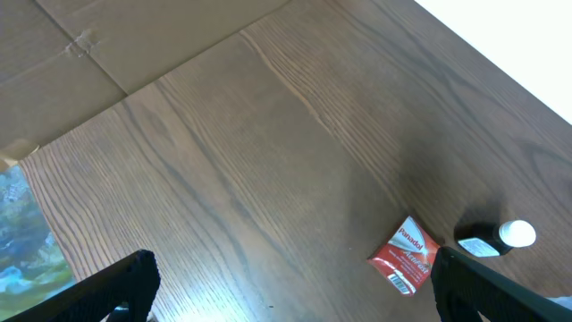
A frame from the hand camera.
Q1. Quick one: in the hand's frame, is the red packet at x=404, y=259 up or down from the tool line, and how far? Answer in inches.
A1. down 8.8 inches

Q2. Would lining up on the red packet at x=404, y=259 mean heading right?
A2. yes

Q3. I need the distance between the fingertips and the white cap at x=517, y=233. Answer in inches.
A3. about 14.5 inches

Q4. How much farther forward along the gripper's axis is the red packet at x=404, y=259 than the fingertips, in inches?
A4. about 8.9 inches

